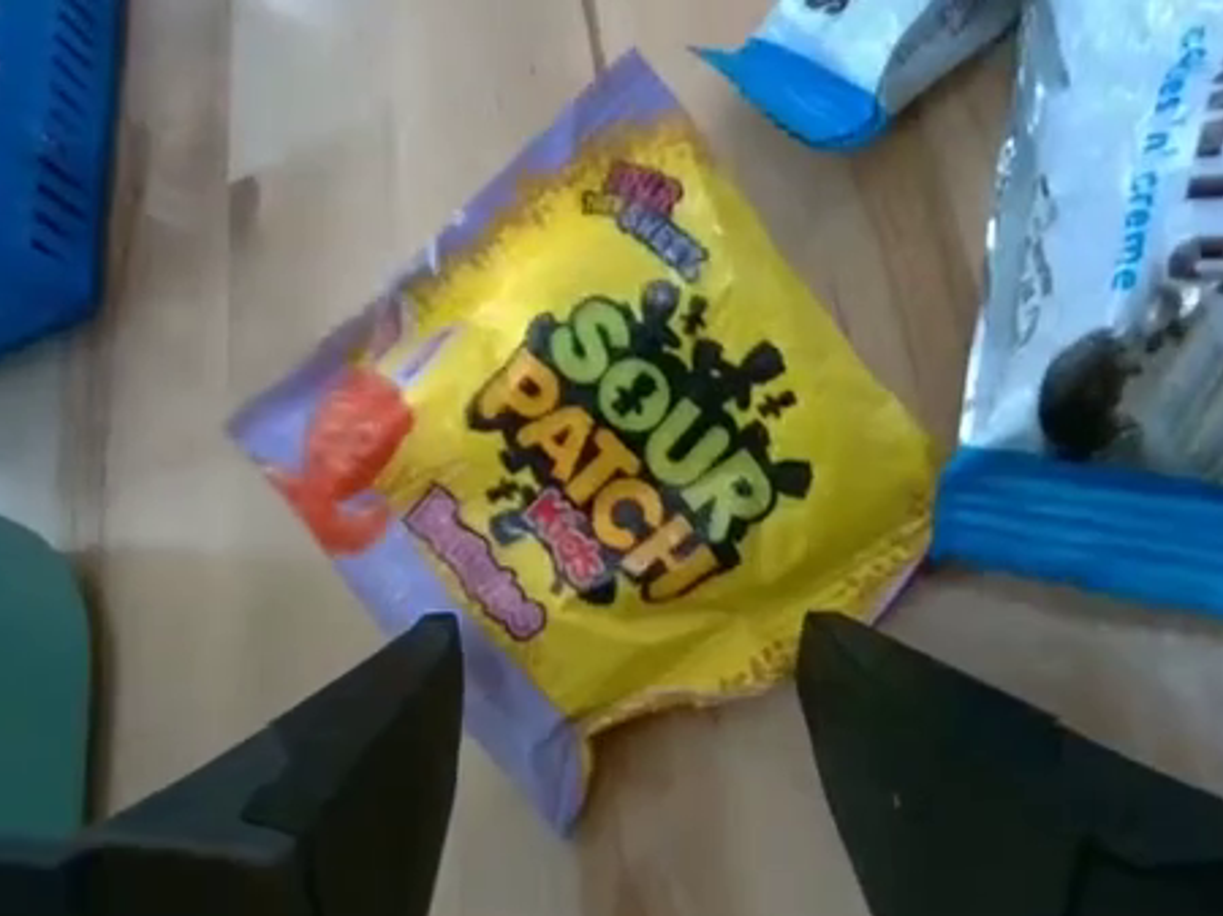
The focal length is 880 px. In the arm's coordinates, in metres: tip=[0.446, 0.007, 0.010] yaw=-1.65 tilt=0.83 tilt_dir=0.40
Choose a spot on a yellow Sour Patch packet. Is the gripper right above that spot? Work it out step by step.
Yellow Sour Patch packet: at (615, 477)
Going straight down, the gripper lands at: (638, 651)
Offset right in the image ≈ 0.001 m
Offset up in the image ≈ 0.021 m
Image right, in the arm's axes = (cos(yaw), sin(yaw)) = (cos(-1.65), sin(-1.65)) = (-0.079, -0.997)
Image up, in the arm's axes = (-sin(yaw), cos(yaw)) = (0.997, -0.079)
Move = offset right * image right + offset up * image up = 0.001 * (-0.079, -0.997) + 0.021 * (0.997, -0.079) = (0.021, -0.003) m
Target = tip + move = (0.446, 0.007) + (0.021, -0.003) = (0.467, 0.004) m
Distance to move = sqrt(0.021^2 + (-0.003)^2) = 0.021 m
Lined up (within 0.02 m)? 0.021 >= 0.02, so no
